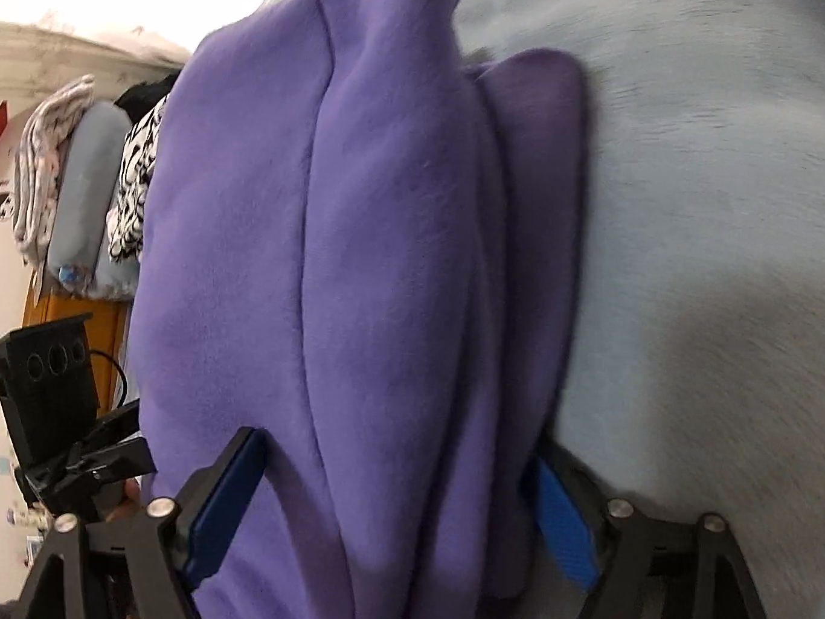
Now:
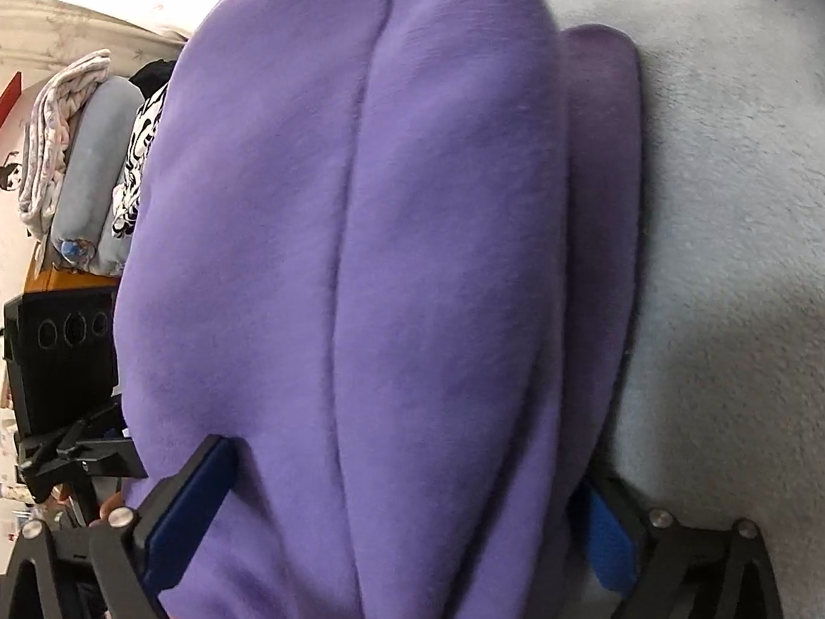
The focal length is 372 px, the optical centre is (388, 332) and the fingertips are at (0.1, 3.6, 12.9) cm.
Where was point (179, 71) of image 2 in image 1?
[166, 118]
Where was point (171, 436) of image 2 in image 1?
[178, 443]
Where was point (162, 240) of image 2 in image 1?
[163, 276]
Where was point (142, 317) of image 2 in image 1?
[149, 340]
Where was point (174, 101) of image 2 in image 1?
[164, 148]
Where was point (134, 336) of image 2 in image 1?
[145, 355]
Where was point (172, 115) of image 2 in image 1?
[163, 161]
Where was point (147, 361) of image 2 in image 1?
[155, 377]
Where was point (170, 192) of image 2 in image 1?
[168, 234]
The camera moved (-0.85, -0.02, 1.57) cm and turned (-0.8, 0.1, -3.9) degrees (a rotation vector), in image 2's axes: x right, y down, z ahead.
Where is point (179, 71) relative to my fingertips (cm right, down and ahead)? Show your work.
Same point in image 1: (166, 118)
Lens distortion: too large to triangulate
Depth by eye ≈ 11.3 cm
Right of the camera ≈ -9.2 cm
Down from the camera ≈ -11.5 cm
Offset = (right, down, depth) - fingertips = (-9.2, -11.5, 11.3) - (0.1, 3.6, 12.9) = (-9.3, -15.1, -1.6) cm
Between the fingers? no
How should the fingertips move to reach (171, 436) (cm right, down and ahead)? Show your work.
Same point in image 1: (178, 443)
Lens distortion: noticeable, but triangulation still works here
Without the rotation = (178, 443) rotated by (0.8, -0.1, 3.9) degrees = (171, 423)
Parallax in y = 423 - 436 = -13 px
Pixels from centre = 423 - 332 = 91 px
Depth = (focal length · move down - pixels from centre · move ahead) / parallax = (372 · (-0.02) - 91 · 1.57) / (-13) = (-7.44 - 142.87) / (-13) = -150.31 / (-13) = 11.6 cm
Right of the camera ≈ -8.0 cm
Down from the camera ≈ 3.8 cm
Offset = (right, down, depth) - fingertips = (-8.0, 3.8, 11.6) - (0.1, 3.6, 12.9) = (-8.1, 0.2, -1.3) cm
Between the fingers? no
